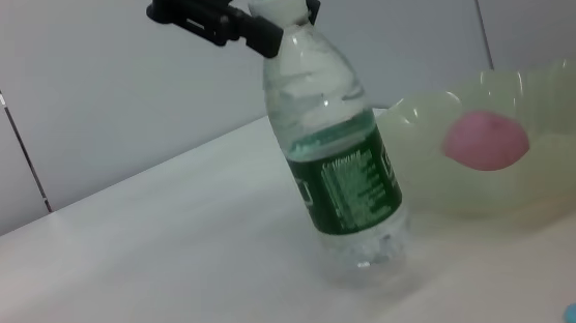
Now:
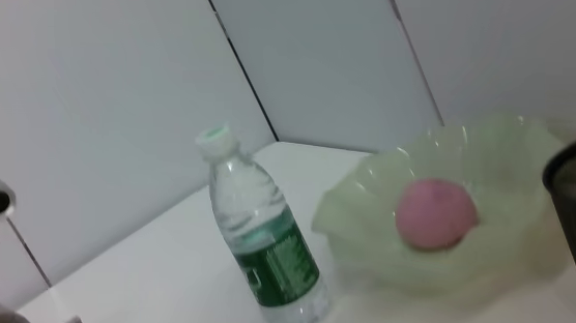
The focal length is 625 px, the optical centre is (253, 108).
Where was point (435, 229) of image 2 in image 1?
[488, 158]
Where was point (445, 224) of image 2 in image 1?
[500, 154]
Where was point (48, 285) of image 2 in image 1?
[48, 210]
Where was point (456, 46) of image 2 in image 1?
out of view
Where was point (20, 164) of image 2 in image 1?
[40, 83]
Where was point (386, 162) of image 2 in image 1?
[434, 101]
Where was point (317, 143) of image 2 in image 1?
hidden
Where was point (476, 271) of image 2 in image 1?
[532, 198]
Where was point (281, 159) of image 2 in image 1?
hidden
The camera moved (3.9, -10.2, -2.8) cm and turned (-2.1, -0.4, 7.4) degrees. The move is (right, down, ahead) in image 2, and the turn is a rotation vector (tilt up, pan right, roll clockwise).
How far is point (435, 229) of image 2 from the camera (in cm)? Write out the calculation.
Same point in image 1: (488, 158)
Lens distortion: small
With the camera's turn undone = (488, 158) rotated by (2.1, 0.4, -7.4) degrees = (496, 104)
Shift in y = 104 - 229 = -125 px
Pixels from centre = 104 - 108 = -4 px
Depth = (focal length * move down - pixels from centre * move ahead) / shift = (625 * (-10.2) - (-4) * (-2.8)) / (-125) = (-6375 - 11.2) / (-125) = -6386.2 / (-125) = 51.1 cm
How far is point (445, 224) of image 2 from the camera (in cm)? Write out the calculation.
Same point in image 1: (500, 154)
Lens distortion: small
With the camera's turn undone = (500, 154) rotated by (2.1, 0.4, -7.4) degrees = (507, 99)
Shift in y = 99 - 224 = -125 px
Pixels from centre = 99 - 108 = -9 px
Depth = (focal length * move down - pixels from centre * move ahead) / shift = (625 * (-10.2) - (-9) * (-2.8)) / (-125) = (-6375 - 25.2) / (-125) = -6400.2 / (-125) = 51.2 cm
